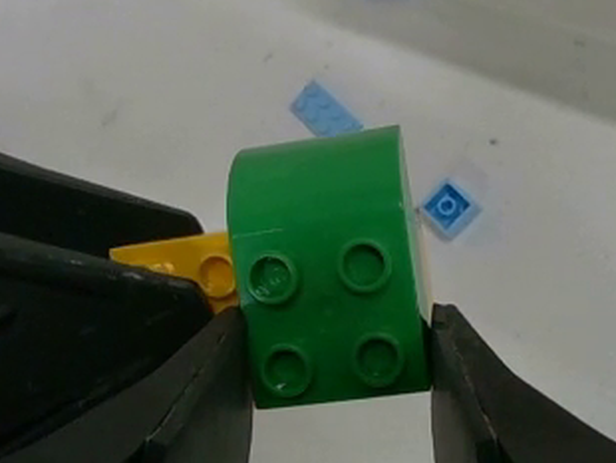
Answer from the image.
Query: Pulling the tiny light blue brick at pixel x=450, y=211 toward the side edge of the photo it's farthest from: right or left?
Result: left
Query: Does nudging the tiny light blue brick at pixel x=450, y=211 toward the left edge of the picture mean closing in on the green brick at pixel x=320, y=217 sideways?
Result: yes
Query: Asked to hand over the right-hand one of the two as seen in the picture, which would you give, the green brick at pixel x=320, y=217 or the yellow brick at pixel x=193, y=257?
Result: the green brick
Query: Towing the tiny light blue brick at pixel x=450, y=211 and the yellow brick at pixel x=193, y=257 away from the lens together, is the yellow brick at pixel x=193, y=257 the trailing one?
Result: yes
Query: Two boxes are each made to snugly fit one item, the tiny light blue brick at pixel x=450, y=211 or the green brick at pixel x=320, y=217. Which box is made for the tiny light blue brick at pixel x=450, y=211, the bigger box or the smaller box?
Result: the smaller box
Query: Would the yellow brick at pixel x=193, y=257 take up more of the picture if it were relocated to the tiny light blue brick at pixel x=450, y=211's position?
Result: no
